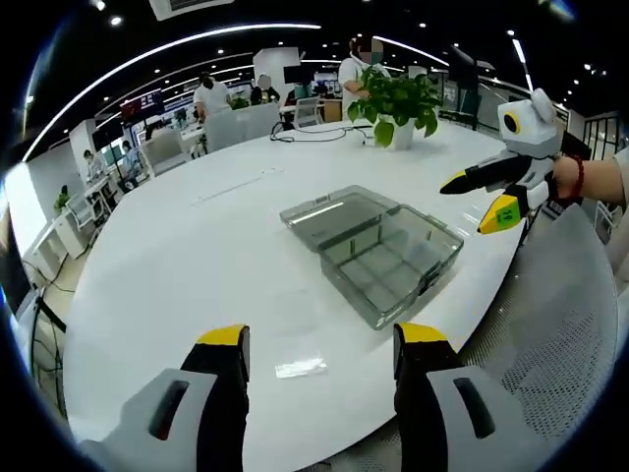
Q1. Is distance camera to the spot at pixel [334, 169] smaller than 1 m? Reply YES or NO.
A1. YES.

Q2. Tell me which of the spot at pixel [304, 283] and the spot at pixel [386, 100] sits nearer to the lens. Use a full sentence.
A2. Between the spot at pixel [386, 100] and the spot at pixel [304, 283], the nearer to the camera turns out to be the spot at pixel [304, 283].

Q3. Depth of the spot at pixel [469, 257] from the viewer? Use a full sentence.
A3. The distance from the camera to the spot at pixel [469, 257] is 0.260 m.

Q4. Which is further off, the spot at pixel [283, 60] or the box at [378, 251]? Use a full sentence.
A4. Between the spot at pixel [283, 60] and the box at [378, 251], the greater distance from the camera belongs to the spot at pixel [283, 60].

